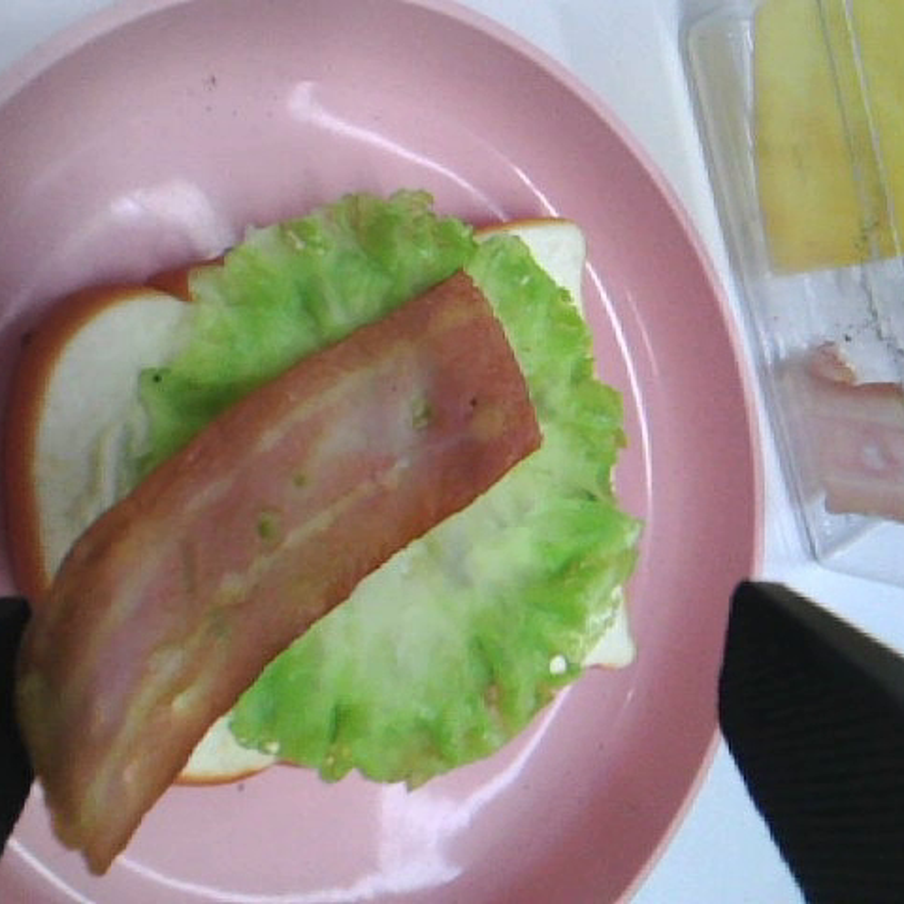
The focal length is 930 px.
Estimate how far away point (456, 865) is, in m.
0.216
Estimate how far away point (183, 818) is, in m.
0.186
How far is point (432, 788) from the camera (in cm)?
21.6
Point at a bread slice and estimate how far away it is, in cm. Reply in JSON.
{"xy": [74, 424], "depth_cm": 15.8}
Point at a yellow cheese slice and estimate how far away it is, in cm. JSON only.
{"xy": [874, 174], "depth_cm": 23.9}
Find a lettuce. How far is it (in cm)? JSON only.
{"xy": [454, 641], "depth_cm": 19.3}
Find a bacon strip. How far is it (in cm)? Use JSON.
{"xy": [388, 428], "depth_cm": 17.3}
